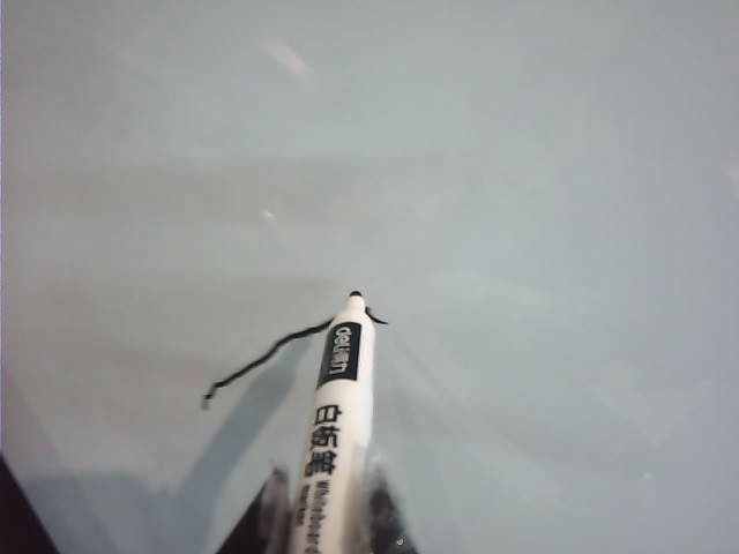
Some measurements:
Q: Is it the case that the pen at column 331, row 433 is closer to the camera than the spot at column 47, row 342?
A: Yes
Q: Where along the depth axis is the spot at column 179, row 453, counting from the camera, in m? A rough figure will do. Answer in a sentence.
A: The spot at column 179, row 453 is at a depth of 0.29 meters.
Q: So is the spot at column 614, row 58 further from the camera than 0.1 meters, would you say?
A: Yes
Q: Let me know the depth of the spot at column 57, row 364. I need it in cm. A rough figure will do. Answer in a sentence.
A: Measured from the camera, the spot at column 57, row 364 is 33 centimeters away.
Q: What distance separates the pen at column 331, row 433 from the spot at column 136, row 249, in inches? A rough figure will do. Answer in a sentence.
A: The spot at column 136, row 249 lies at a distance from the pen at column 331, row 433 of about 8 inches.
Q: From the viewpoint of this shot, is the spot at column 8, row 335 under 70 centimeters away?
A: Yes
